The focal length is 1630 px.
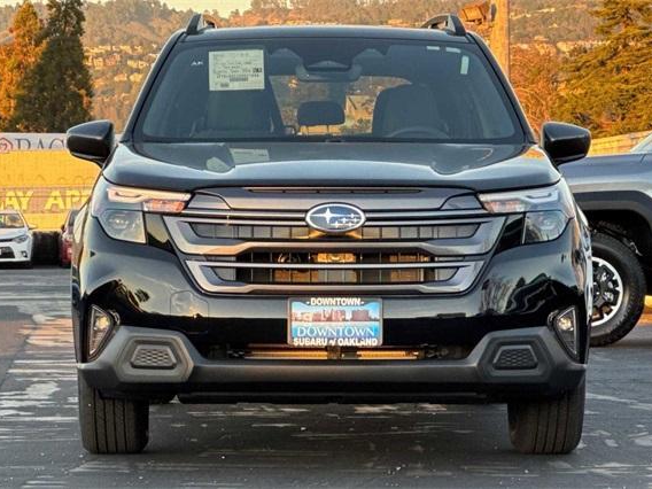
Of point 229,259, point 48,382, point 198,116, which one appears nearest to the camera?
point 229,259

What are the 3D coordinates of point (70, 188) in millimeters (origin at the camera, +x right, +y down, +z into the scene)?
(-8519, -1857, 54459)

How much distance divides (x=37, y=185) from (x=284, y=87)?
4723cm

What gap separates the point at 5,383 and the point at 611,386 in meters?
3.76

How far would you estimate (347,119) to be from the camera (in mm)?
7840

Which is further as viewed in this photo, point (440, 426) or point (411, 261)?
point (440, 426)

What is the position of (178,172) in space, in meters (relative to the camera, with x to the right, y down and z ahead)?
(-0.60, -0.29, 6.67)

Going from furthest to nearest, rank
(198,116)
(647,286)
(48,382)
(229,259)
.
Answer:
1. (647,286)
2. (48,382)
3. (198,116)
4. (229,259)

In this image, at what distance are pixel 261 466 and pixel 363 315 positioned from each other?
101cm

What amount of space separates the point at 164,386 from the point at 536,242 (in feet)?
5.22

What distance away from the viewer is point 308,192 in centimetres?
647

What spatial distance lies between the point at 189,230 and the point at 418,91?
6.55 feet

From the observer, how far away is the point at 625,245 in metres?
12.2

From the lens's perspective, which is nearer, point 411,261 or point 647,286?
point 411,261

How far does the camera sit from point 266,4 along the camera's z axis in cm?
7249

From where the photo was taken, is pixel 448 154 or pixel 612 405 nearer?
pixel 448 154

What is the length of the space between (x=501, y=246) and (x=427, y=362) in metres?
0.55

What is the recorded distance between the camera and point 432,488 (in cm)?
644

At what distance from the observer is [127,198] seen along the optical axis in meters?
6.62

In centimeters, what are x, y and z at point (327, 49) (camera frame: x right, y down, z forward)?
(1, -98, 820)

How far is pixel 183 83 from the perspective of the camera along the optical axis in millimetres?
7954

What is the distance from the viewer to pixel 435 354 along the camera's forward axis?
6.45 m

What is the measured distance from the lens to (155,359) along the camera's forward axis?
6438 millimetres
